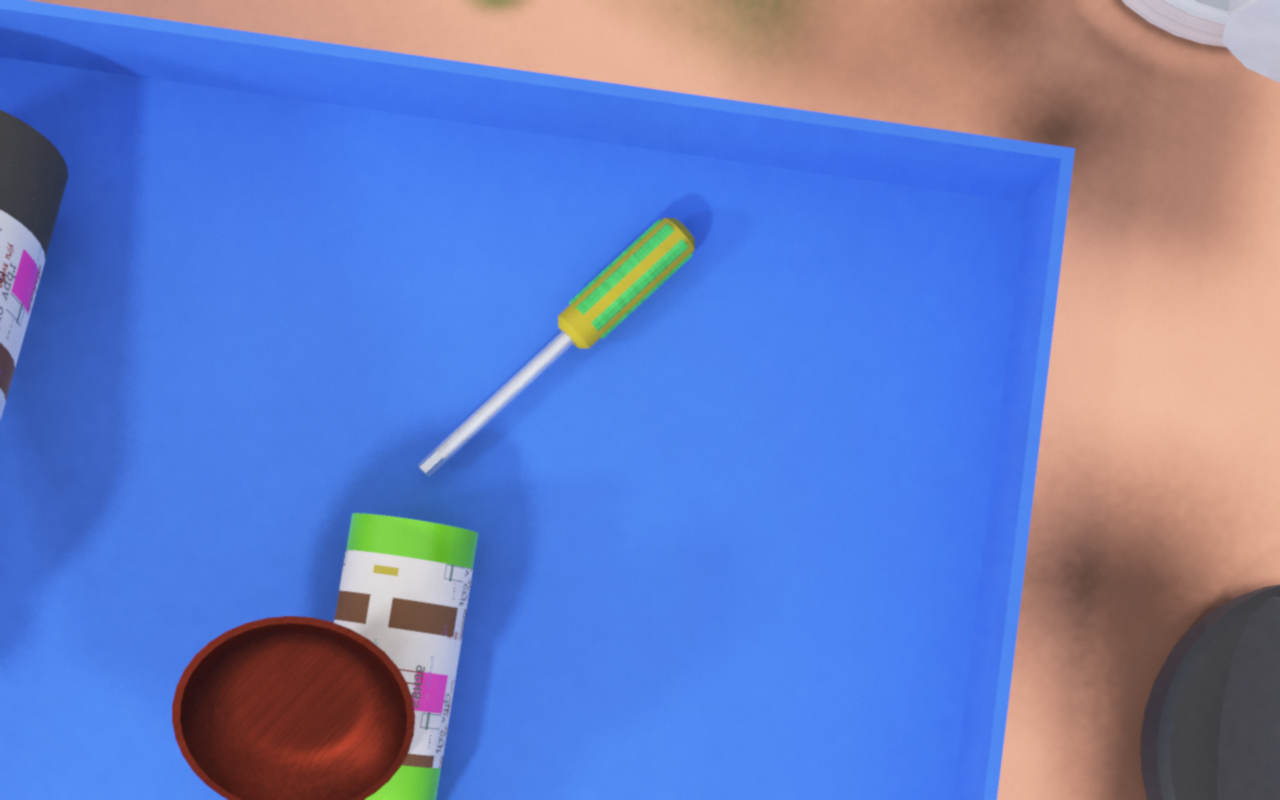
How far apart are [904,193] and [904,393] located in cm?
8.7

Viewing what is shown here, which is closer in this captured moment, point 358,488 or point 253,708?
point 253,708

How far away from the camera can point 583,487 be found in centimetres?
82.2

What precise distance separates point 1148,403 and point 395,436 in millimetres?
319

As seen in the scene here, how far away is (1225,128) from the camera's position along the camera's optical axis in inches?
33.28

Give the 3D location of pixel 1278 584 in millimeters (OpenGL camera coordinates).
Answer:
(267, -77, -817)

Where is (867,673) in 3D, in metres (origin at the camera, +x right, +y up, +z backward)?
(0.094, -0.113, -0.810)

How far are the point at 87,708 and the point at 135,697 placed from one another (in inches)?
0.80

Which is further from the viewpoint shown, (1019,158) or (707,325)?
(707,325)

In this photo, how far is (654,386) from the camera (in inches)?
32.58

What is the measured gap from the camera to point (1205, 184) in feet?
2.762

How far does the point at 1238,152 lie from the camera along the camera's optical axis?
33.21 inches

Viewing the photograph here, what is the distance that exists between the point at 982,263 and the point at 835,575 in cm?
14.8

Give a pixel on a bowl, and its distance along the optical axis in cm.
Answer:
[293,712], 74.8 cm

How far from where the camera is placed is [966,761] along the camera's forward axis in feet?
2.569

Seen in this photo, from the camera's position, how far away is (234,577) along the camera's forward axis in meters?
0.817

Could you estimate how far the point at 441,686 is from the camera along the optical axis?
2.532 ft
